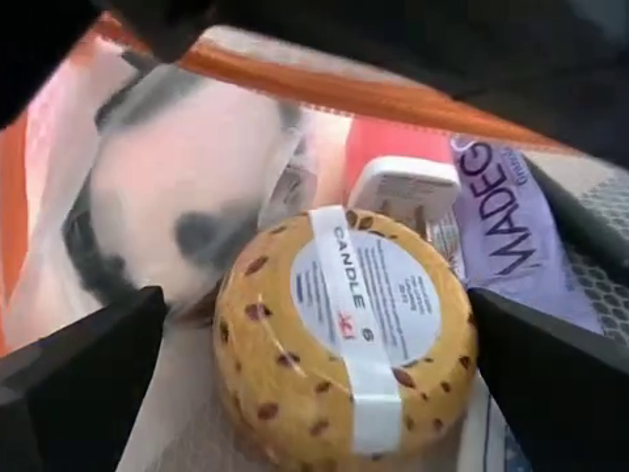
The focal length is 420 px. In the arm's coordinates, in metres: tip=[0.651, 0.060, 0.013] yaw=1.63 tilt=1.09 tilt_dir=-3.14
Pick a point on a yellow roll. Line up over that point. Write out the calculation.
Yellow roll: at (286, 384)
Where the gripper would land: (318, 308)
Gap right in the image ≈ -0.010 m
Gap up in the image ≈ -0.025 m
Image right, in the arm's axes = (cos(yaw), sin(yaw)) = (cos(1.63), sin(1.63)) = (-0.059, 0.998)
Image up, in the arm's axes = (-sin(yaw), cos(yaw)) = (-0.998, -0.059)
Move = gap right · image right + gap up · image up = -0.010 · (-0.059, 0.998) + (-0.025) · (-0.998, -0.059) = (0.026, -0.009) m
Target = tip + move = (0.651, 0.060) + (0.026, -0.009) = (0.677, 0.051) m
Length of the move = √(0.026² + (-0.009)²) = 0.028 m
Lined up already (within 0.02 m)? 0.028 ≥ 0.02, so no
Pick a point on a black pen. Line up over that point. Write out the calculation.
Black pen: at (586, 231)
Where the gripper would land: (318, 308)
Gap right in the image ≈ 0.094 m
Gap up in the image ≈ 0.037 m
Image right, in the arm's axes = (cos(yaw), sin(yaw)) = (cos(1.63), sin(1.63)) = (-0.059, 0.998)
Image up, in the arm's axes = (-sin(yaw), cos(yaw)) = (-0.998, -0.059)
Move = gap right · image right + gap up · image up = 0.094 · (-0.059, 0.998) + 0.037 · (-0.998, -0.059) = (-0.042, 0.092) m
Target = tip + move = (0.651, 0.060) + (-0.042, 0.092) = (0.609, 0.152) m
Length of the move = √((-0.042)² + 0.092²) = 0.101 m
Lined up already (within 0.02 m)? 0.101 ≥ 0.02, so no
